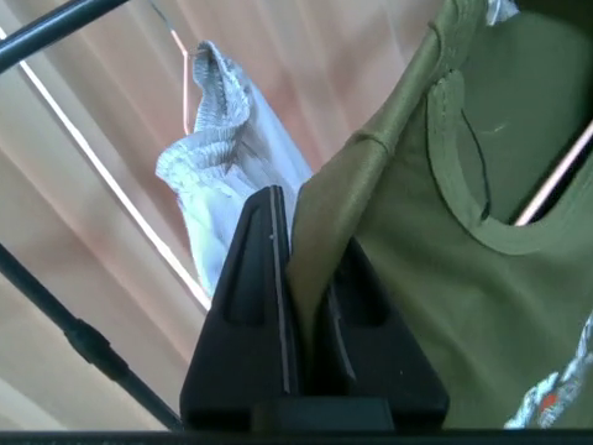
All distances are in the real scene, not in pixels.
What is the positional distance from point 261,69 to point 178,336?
0.594 metres

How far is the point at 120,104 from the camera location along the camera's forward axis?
598 millimetres

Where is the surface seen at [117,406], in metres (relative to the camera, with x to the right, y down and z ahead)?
(-0.421, 0.433, 0.896)

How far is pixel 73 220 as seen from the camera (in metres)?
0.663

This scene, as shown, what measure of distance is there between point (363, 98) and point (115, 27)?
473 mm

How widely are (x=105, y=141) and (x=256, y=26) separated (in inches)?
12.10

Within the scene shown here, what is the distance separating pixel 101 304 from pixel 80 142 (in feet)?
1.108

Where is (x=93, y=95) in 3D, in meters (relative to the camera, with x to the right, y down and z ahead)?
(-0.305, -0.191, 0.566)

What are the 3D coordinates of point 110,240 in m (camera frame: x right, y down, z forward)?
(-0.342, 0.032, 0.700)

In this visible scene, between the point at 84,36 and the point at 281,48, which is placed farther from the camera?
the point at 281,48

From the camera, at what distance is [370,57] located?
0.769 m

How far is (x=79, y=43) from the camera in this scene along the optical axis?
1.763ft

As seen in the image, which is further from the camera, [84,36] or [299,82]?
[299,82]

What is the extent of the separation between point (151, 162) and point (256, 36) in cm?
27.6

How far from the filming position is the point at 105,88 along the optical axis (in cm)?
57.6

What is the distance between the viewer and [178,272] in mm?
776

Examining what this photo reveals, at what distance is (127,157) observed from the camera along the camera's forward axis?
625mm

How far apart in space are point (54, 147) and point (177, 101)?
203mm

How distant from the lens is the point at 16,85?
517mm

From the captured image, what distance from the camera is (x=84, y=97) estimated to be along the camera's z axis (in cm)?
55.8
